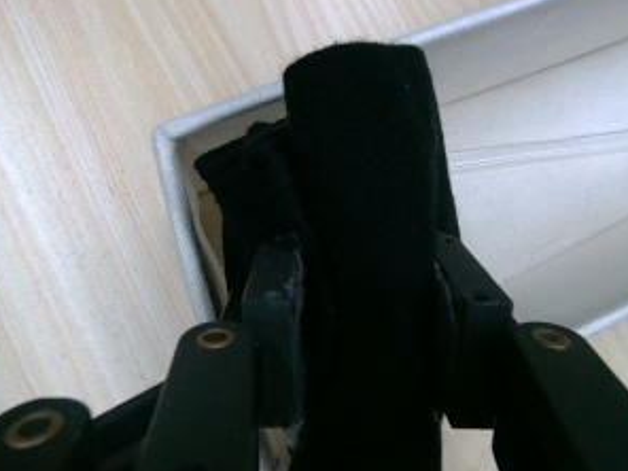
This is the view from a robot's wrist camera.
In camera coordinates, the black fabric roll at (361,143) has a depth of 9 cm.
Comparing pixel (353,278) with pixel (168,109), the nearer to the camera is pixel (353,278).
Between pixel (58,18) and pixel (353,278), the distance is 22 cm.
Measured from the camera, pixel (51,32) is 22 cm away.
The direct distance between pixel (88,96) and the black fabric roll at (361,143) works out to 18 cm.
